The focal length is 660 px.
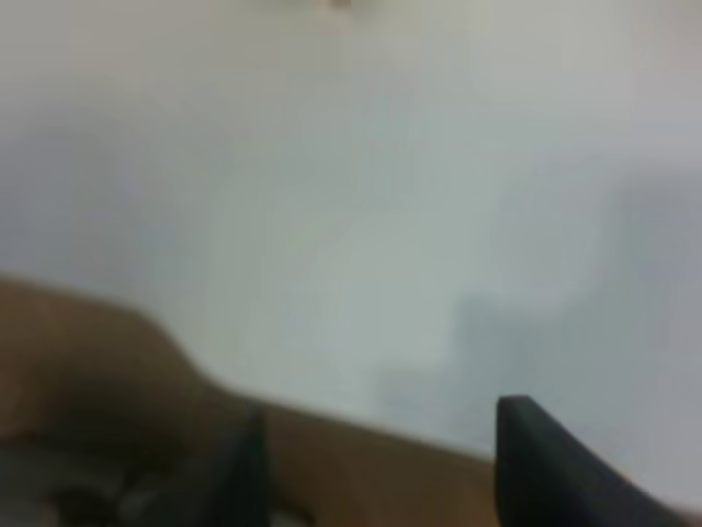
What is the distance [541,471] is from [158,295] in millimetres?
249

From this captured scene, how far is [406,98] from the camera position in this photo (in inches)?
12.64

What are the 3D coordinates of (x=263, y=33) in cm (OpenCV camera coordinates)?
(-4.2, -11.6, 32.9)

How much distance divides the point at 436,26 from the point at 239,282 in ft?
0.516

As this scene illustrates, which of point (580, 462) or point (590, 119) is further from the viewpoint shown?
point (590, 119)

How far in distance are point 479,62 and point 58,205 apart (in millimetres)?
214

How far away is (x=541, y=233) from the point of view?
0.308 meters

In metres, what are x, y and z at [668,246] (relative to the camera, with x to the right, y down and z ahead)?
(0.146, -0.010, 0.305)

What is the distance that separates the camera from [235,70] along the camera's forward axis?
32.6cm

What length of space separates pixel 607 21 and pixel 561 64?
3.2 centimetres

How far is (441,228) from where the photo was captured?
1.018ft

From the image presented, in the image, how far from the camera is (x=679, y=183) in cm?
30.9

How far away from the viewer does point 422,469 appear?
29.6cm

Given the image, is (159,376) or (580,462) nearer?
(580,462)

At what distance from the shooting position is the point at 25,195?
320 millimetres

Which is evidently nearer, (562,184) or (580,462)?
(580,462)

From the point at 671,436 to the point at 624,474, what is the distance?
27 mm

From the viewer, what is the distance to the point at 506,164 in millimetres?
314

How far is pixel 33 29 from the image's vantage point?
0.334 m

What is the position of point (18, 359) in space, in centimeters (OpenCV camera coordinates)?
(-15.4, 4.3, 31.1)

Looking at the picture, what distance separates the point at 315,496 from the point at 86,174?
186mm
